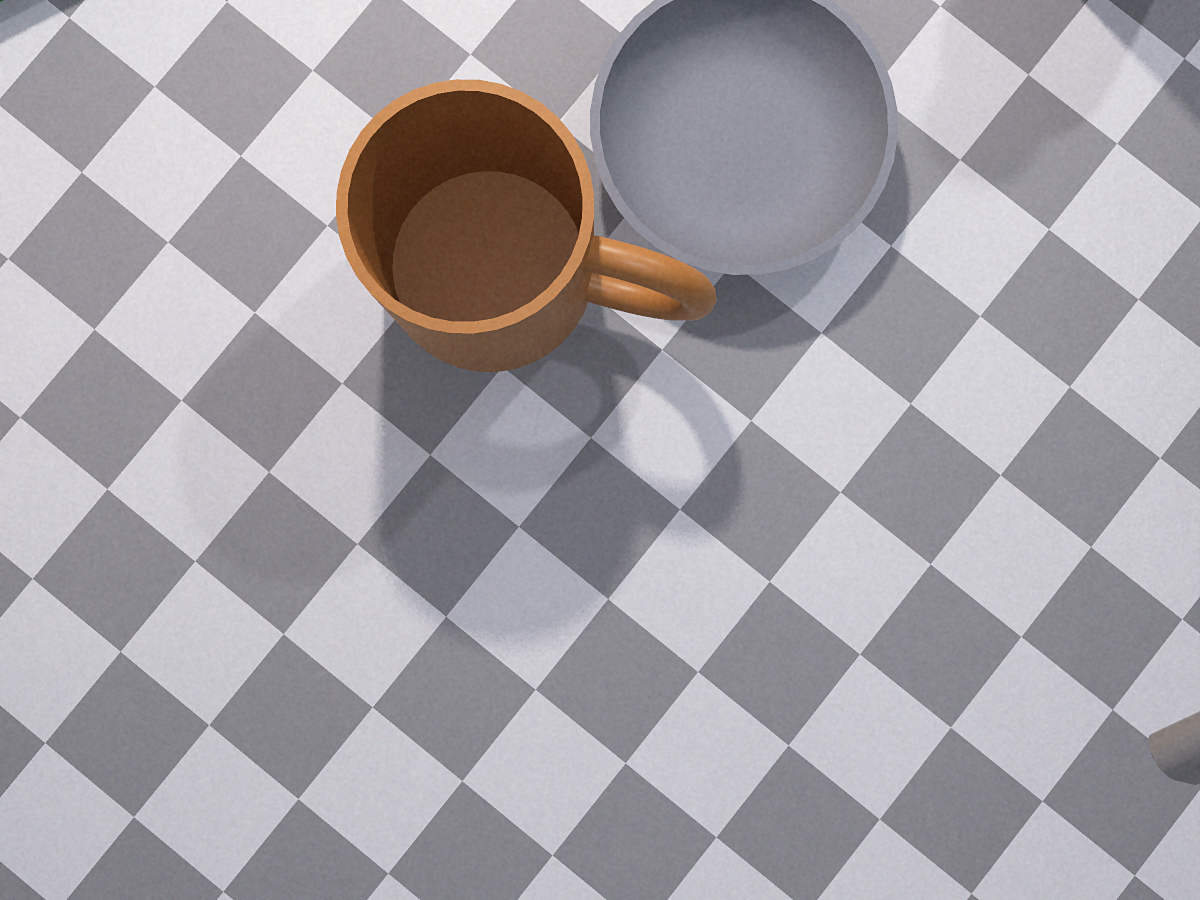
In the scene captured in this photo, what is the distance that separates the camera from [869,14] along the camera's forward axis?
0.40 metres

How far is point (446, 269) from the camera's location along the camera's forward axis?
15.43 inches

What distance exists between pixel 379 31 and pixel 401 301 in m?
0.09

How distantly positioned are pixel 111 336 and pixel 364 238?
0.344ft

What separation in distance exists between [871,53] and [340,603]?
233 mm

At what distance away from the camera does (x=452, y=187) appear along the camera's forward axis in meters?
0.39

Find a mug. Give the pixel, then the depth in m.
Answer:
(491,229), 0.393 m

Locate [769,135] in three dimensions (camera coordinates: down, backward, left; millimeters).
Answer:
(-99, -395, -53)

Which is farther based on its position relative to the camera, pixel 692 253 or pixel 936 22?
pixel 936 22

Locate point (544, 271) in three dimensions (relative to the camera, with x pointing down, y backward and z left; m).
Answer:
(-0.056, -0.392, 0.017)

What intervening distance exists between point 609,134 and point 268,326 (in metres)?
0.12

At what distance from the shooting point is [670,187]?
393 millimetres

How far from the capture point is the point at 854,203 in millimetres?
381

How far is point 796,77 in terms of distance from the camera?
0.40 m

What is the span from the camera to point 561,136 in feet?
1.06

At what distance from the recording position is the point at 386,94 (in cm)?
40.0
